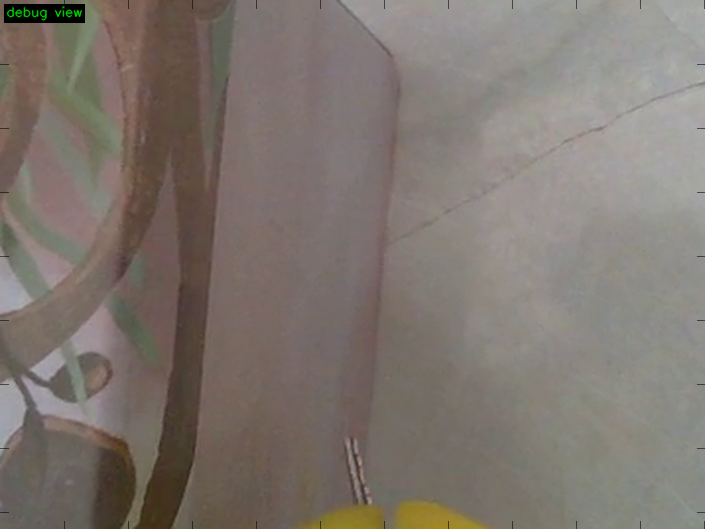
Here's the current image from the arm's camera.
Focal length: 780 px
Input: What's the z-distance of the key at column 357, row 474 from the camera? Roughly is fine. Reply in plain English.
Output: The z-distance from the camera to the key at column 357, row 474 is 134mm.
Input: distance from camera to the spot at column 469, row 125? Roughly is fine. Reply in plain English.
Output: The camera is separated from the spot at column 469, row 125 by 143mm.
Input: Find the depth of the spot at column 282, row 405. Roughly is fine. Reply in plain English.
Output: The spot at column 282, row 405 sits 102mm from the camera.
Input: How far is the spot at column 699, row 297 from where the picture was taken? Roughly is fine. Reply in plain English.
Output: Measured from the camera, the spot at column 699, row 297 is 129mm away.
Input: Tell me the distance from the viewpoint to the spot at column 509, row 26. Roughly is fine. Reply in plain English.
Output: The spot at column 509, row 26 lies at roughly 140mm from the camera.
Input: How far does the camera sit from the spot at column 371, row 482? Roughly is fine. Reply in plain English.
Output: The camera is separated from the spot at column 371, row 482 by 148mm.
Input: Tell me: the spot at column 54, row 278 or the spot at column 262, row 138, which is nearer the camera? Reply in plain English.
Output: In this photo, of the spot at column 54, row 278 and the spot at column 262, row 138, the one closer to the camera is the spot at column 54, row 278.
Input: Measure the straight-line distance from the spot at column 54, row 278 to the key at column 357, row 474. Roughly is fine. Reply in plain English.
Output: The distance separating the spot at column 54, row 278 and the key at column 357, row 474 is roughly 78mm.
